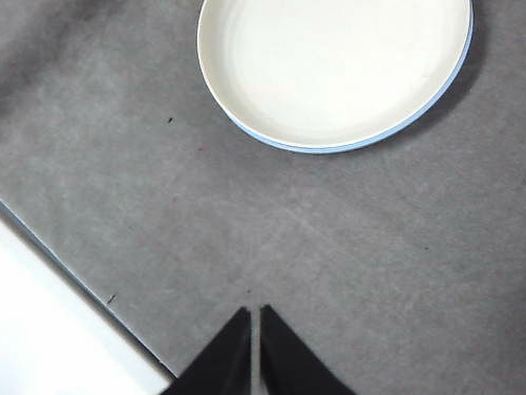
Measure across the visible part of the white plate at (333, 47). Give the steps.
Real size: about 20.1 cm
Edges: (198, 56), (465, 56)
Size in the image = 465 - 198 = 267 px
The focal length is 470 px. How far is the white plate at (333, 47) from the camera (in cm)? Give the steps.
Depth = focal length * real size / size in the image = 470 * 20.1 / 267 = 35.4 cm
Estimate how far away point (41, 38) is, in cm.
48.5
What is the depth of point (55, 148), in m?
0.437
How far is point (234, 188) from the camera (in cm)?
37.3
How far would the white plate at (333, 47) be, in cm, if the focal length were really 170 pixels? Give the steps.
Depth = focal length * real size / size in the image = 170 * 20.1 / 267 = 12.8 cm
